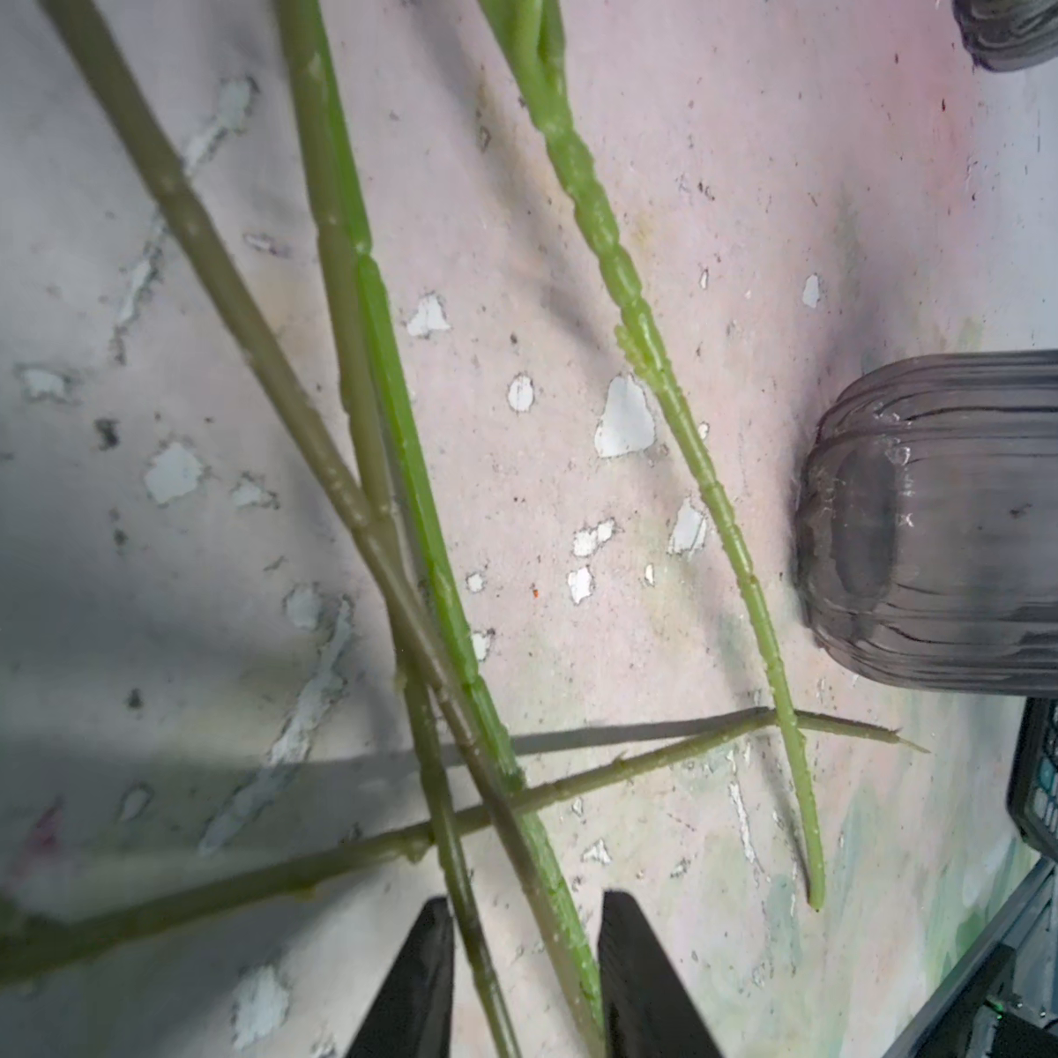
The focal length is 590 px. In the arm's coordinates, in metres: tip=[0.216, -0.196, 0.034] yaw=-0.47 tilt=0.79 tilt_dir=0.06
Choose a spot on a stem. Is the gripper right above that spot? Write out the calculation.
Stem: at (645, 343)
Where the gripper would land: (436, 858)
Gap right in the image ≈ 0.059 m
Gap up in the image ≈ 0.097 m
Image right, in the arm's axes = (cos(yaw), sin(yaw)) = (cos(-0.47), sin(-0.47)) = (0.892, -0.453)
Image up, in the arm's axes = (-sin(yaw), cos(yaw)) = (0.453, 0.892)
Move = gap right * image right + gap up * image up = 0.059 * (0.892, -0.453) + 0.097 * (0.453, 0.892) = (0.097, 0.060) m
Goal = tip + move = (0.216, -0.196) + (0.097, 0.060) = (0.313, -0.136) m
Distance to move = sqrt(0.097^2 + 0.060^2) = 0.114 m
Lined up (within 0.02 m)? 0.114 >= 0.02, so no
